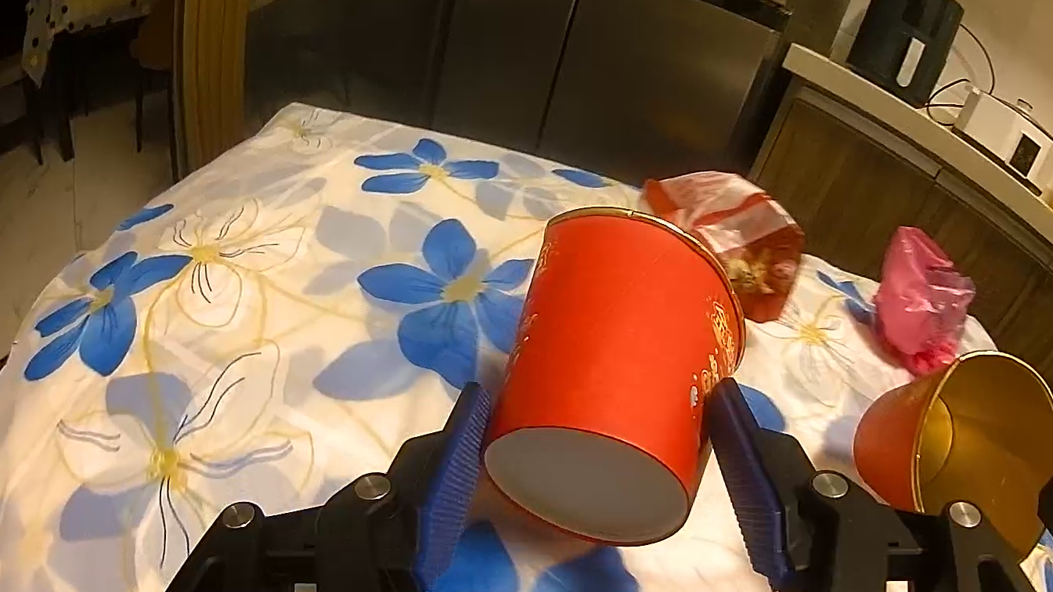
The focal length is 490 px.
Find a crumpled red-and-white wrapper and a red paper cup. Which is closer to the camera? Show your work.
Crumpled red-and-white wrapper: pixel (729, 234), depth ≈ 24.6 cm
Red paper cup: pixel (619, 367), depth ≈ 10.7 cm
Comparison: 10.7 < 24.6
Closer to the camera: red paper cup
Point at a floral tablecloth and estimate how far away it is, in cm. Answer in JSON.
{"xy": [236, 328], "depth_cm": 15.8}
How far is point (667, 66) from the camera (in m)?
0.752
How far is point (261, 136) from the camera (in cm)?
31.2
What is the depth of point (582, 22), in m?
0.799
